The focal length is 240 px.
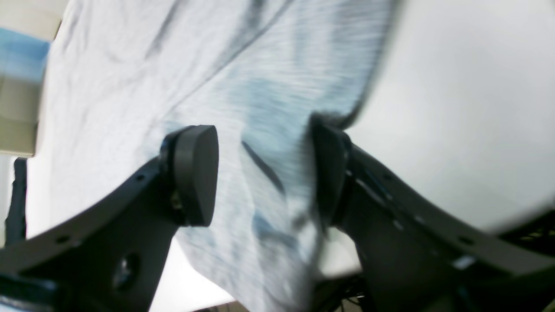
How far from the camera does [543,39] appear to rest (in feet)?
0.256

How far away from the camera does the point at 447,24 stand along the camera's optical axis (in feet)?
0.311

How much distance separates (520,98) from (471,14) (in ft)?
0.123

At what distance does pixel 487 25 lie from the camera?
87 millimetres

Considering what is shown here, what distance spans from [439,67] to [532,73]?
2.7 centimetres

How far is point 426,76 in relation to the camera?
0.319ft

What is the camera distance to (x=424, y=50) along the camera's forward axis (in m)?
0.099

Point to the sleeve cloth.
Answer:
(269, 108)

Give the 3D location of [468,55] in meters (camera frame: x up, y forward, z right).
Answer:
(0.039, 0.090, 0.073)

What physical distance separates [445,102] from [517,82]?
0.83 inches

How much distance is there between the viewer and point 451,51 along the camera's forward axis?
93 millimetres

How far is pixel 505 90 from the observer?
0.082m

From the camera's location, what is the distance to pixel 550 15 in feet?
0.253

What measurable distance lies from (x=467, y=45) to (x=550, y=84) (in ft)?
0.096

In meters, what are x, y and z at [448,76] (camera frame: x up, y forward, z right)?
(0.031, 0.093, 0.067)
